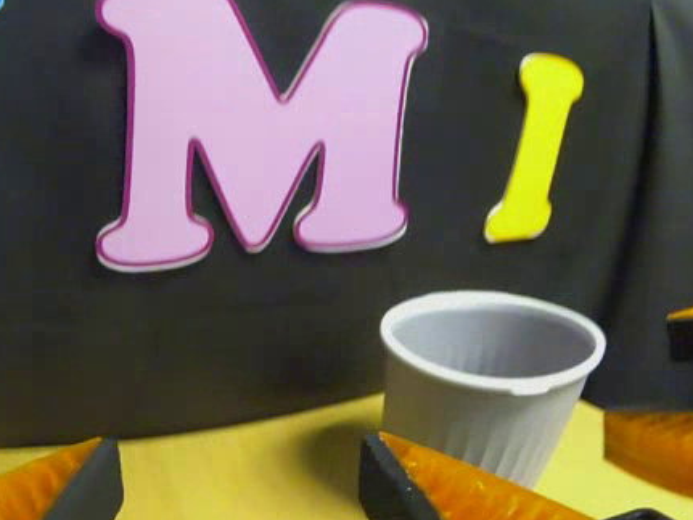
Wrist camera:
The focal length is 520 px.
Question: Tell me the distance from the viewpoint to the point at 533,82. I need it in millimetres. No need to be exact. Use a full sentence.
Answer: The point at 533,82 is at a depth of 611 mm.

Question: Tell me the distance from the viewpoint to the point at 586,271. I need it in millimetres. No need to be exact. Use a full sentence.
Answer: The point at 586,271 is at a depth of 814 mm.

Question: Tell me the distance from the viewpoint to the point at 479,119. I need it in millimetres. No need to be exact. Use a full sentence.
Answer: The point at 479,119 is at a depth of 575 mm.

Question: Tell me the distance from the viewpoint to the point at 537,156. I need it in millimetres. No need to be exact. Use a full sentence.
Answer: The point at 537,156 is at a depth of 656 mm.

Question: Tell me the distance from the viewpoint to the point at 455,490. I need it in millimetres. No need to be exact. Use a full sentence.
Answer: The point at 455,490 is at a depth of 118 mm.

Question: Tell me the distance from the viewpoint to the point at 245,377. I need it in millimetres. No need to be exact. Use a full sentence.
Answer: The point at 245,377 is at a depth of 538 mm.

